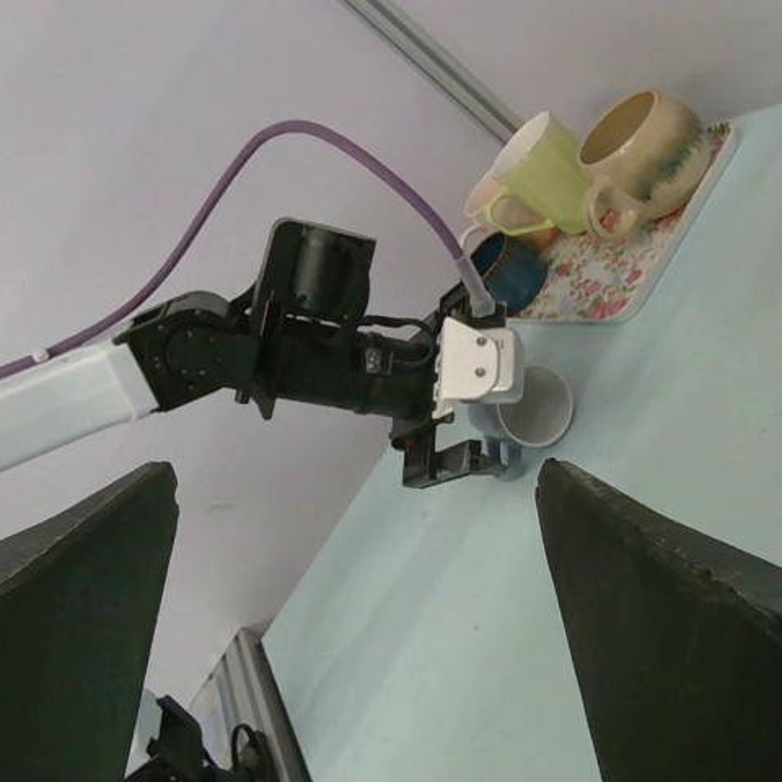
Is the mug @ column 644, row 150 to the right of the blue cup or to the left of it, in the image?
Right.
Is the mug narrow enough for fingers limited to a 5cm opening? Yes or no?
No.
